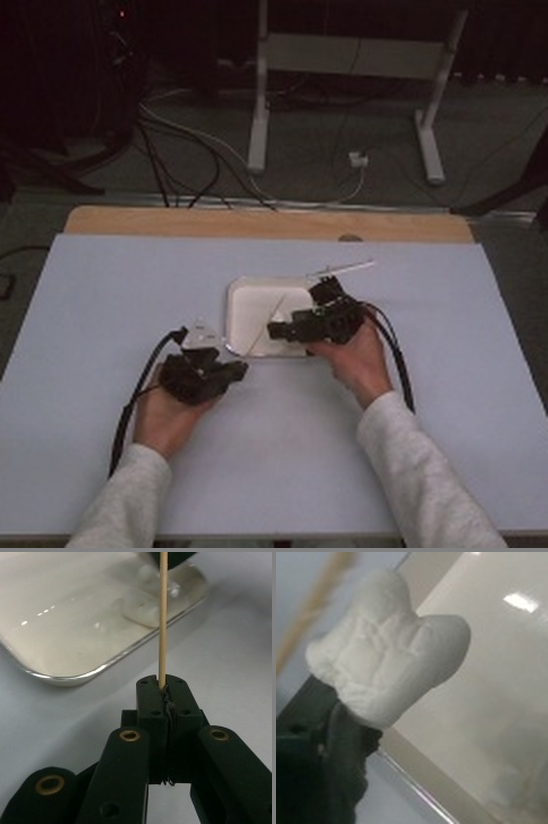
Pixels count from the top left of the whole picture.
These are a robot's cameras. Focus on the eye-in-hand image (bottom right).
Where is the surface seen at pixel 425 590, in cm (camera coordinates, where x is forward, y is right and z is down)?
(18.9, 0.6, -4.1)

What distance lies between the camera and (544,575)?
0.170m

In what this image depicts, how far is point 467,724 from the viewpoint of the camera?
16.1 centimetres

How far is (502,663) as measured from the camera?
0.538 ft

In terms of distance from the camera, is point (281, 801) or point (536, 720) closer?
point (281, 801)

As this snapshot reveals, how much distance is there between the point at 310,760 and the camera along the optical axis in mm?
72

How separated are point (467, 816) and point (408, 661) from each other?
7.3 centimetres

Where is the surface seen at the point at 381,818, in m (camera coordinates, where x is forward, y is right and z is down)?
(0.164, -0.010, 0.046)

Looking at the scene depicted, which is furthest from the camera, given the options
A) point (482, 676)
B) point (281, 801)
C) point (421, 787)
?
point (482, 676)

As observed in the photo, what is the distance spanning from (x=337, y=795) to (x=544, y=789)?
0.270 feet

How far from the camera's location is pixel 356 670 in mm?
83

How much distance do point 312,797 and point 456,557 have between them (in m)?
0.141

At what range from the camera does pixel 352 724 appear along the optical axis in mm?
88

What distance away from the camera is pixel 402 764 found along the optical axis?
0.152 meters

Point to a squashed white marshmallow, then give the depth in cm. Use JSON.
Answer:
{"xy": [387, 657], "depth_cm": 8.3}

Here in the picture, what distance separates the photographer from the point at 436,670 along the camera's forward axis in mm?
86

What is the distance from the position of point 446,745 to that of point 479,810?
2.6 centimetres
